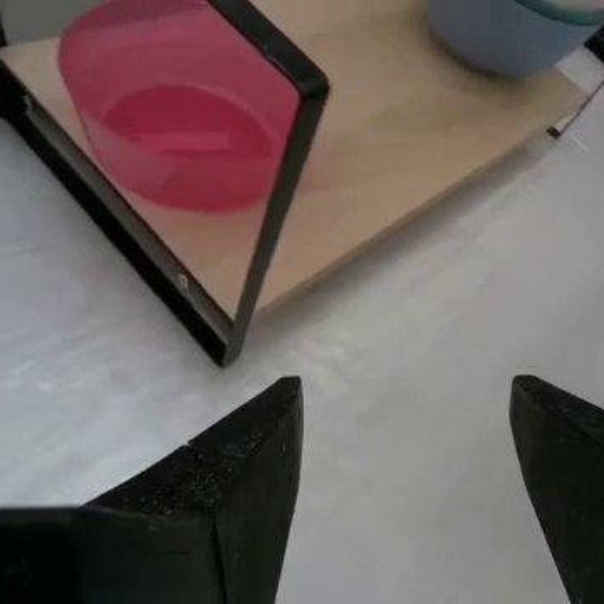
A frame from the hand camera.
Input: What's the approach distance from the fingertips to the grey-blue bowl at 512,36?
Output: ~0.332 m
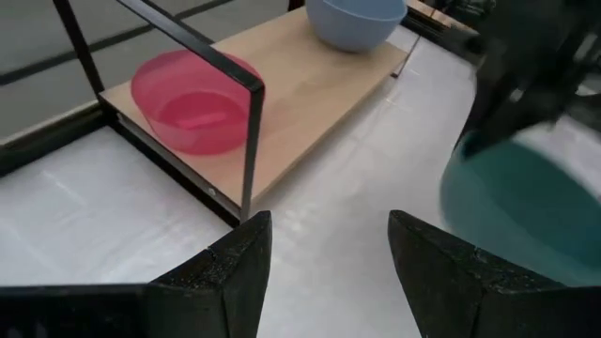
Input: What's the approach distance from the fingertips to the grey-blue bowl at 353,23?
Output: ~0.342 m
